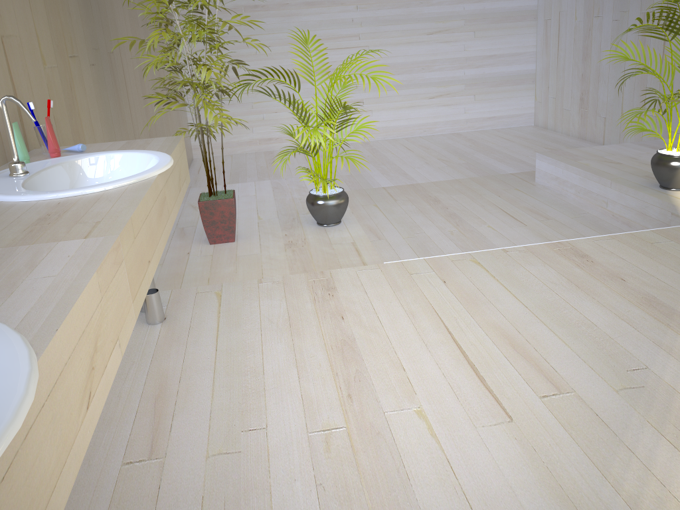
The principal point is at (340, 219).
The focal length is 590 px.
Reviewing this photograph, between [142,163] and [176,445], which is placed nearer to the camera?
[176,445]

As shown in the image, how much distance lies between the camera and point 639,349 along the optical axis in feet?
6.57

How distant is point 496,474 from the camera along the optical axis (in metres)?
1.50

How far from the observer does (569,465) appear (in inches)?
59.4

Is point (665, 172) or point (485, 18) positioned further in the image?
point (485, 18)

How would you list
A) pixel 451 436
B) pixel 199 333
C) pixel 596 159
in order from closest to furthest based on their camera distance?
pixel 451 436, pixel 199 333, pixel 596 159

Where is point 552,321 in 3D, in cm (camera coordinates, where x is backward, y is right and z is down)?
(-223, 81, 39)

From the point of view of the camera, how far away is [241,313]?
2489 mm

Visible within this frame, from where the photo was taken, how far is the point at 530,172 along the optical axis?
5500mm

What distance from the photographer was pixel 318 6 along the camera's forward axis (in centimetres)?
714

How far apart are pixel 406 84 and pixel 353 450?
647 cm

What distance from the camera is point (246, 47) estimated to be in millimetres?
7149

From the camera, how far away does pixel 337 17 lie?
23.7 feet

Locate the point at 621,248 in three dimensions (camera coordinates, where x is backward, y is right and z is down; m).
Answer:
(-2.87, 1.38, 0.14)

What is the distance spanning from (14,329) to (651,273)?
2.57 m

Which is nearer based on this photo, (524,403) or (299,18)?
(524,403)

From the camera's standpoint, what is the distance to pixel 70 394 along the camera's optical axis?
2.41 ft

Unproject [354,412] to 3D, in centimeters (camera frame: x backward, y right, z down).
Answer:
(-178, 4, 58)

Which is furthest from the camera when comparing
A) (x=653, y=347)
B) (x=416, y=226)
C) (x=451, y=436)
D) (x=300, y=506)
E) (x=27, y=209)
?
(x=416, y=226)

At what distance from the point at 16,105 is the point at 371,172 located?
4218 millimetres

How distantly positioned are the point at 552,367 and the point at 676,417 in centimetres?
38

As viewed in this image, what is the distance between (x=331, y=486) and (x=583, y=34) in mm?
6423

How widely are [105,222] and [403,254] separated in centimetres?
273
